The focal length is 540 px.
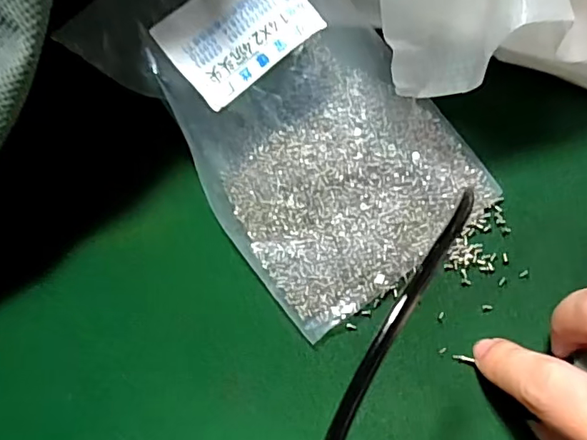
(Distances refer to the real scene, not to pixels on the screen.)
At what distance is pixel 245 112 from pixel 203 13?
0.032m

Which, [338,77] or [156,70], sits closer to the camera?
[156,70]

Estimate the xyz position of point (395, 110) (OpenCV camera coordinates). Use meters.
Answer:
(0.039, -0.039, 0.203)

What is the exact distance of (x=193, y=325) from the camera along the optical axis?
8.19 inches

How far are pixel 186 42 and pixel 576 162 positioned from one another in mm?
147

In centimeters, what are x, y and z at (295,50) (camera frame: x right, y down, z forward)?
(0.2, -5.4, 18.7)

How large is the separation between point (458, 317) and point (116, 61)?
14.5 centimetres

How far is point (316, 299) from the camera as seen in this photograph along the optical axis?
0.198m

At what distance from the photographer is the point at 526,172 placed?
202 millimetres

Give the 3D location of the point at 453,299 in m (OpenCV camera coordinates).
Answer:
(0.061, 0.030, 0.197)

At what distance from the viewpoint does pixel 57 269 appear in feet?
0.697

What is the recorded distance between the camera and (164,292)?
0.210 meters

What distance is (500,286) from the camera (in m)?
0.195

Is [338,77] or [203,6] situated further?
[338,77]

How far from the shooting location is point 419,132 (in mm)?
201

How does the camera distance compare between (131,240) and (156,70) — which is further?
(131,240)

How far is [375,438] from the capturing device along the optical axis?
194mm

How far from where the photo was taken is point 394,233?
19.7 centimetres

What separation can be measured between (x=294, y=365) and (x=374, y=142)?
0.088 meters

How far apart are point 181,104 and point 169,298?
0.072 metres

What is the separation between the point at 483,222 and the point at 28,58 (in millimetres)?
154
